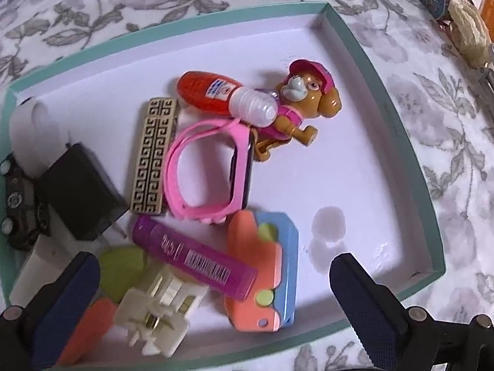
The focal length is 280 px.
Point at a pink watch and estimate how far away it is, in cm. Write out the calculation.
Location: (211, 214)
Opposite edges: (202, 221), (212, 119)
Span in the image = sqrt((212 - 202)**2 + (221 - 119)**2) = 102 px
Real span ~ 6.0 cm
Distance from the camera = focal length * real span / span in the image = 280 * 6.0 / 102 = 16.5 cm
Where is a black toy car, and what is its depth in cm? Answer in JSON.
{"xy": [27, 212], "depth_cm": 15.5}
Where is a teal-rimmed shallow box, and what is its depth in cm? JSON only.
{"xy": [238, 43], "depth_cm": 21.5}
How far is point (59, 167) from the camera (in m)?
0.16
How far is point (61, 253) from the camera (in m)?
0.16
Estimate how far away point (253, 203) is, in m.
0.18
